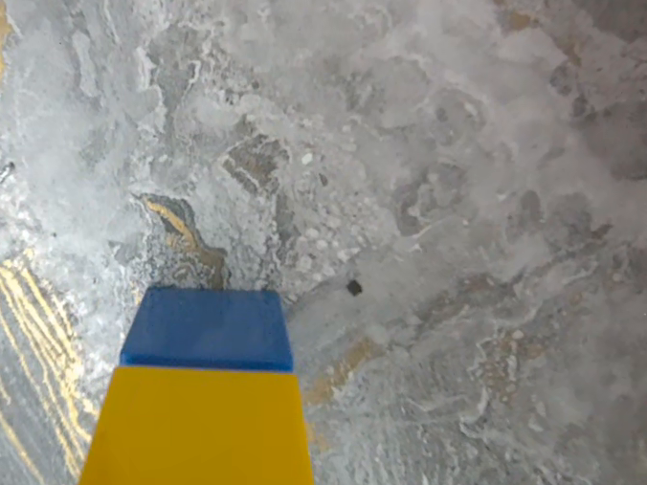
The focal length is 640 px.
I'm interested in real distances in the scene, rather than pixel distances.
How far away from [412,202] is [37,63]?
0.291ft

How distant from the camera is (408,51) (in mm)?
143

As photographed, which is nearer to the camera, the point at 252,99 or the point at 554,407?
the point at 252,99

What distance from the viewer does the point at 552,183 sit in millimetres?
155

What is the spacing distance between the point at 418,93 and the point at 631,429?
0.300ft

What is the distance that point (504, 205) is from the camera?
0.15 m

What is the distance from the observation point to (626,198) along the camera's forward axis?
158mm

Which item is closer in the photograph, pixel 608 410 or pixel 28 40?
pixel 28 40

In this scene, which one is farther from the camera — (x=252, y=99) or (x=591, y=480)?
(x=591, y=480)

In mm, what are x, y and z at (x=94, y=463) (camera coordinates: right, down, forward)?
(-33, 29, 88)

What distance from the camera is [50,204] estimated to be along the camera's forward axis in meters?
0.14

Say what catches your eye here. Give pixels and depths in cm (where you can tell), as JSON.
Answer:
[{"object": "grey marble table", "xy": [210, 51], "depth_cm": 13.7}, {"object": "blue brick", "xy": [205, 328]}]

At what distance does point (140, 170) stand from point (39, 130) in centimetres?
2.4

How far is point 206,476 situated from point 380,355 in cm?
7.5

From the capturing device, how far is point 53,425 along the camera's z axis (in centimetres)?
15.0

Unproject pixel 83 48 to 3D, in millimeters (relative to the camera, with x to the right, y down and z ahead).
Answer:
(-53, -40, 133)

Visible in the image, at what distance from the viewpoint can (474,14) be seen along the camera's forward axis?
144mm

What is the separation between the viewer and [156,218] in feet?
0.47
